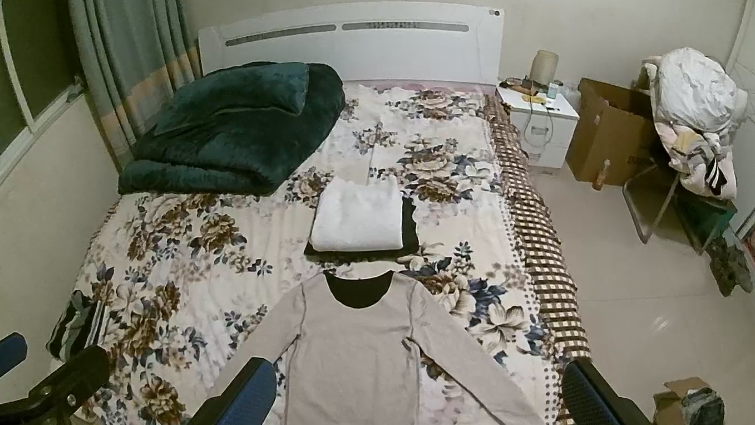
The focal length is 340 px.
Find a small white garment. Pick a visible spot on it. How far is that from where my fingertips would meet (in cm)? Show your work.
Where the fingertips would meet: pixel (418, 354), depth ≈ 12.9 cm
Small white garment: pixel (358, 216), depth ≈ 90.9 cm
Forward = object depth - fingertip depth = 90.9 - 12.9 = 78.0 cm
Right of the fingertips ≈ -15.7 cm
Down from the fingertips ≈ -15.5 cm
Total distance = √(forward² + right² + down²) = √(78.0² + (-15.7)² + (-15.5)²) = 81.1 cm
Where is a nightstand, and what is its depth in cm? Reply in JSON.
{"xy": [546, 126], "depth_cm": 166.1}
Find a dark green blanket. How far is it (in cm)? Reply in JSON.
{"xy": [243, 151], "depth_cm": 101.9}
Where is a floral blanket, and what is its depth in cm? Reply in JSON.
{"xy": [187, 274], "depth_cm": 86.1}
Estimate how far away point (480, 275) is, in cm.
89.9
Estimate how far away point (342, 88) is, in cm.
147.6
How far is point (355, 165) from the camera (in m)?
1.20
